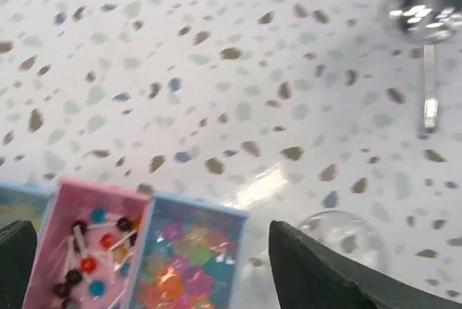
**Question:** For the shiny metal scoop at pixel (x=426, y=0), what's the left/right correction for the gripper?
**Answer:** Right 193 millimetres.

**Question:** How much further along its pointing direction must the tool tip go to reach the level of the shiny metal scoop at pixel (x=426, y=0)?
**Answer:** 200 millimetres.

